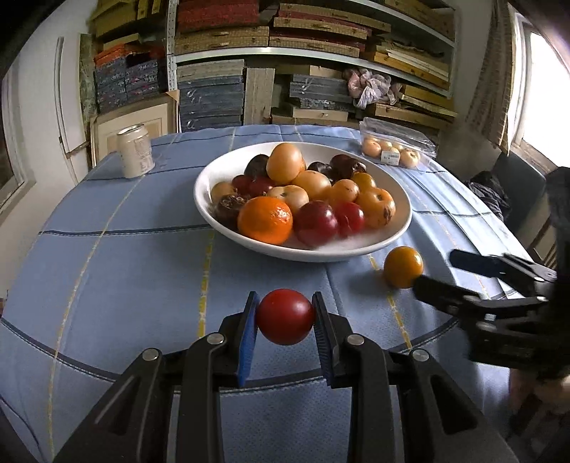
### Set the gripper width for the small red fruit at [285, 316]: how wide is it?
2.9 cm

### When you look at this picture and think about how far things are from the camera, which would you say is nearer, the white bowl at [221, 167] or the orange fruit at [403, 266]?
The orange fruit

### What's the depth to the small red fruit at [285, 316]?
9.8 cm

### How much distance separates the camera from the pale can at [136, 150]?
27.8 cm

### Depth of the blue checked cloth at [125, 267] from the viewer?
17.5 cm

